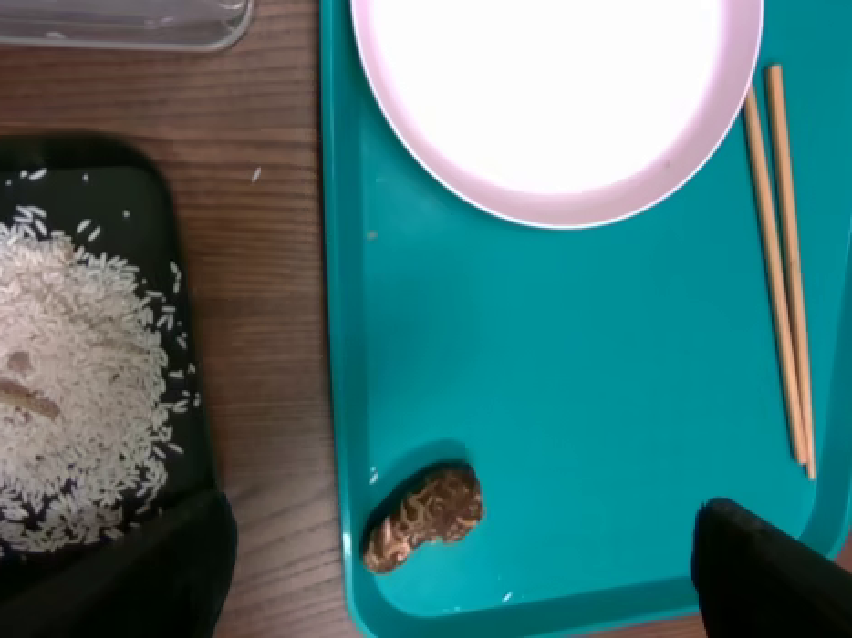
### Which half of a mirrored copy of this photo contains the part of the pinkish-white plate seen at (x=561, y=88), right or left?
Left.

### If you cut the picture in two and binned the half without the part of the pinkish-white plate seen at (x=561, y=88), which half, right or left, did you bin?
Left.

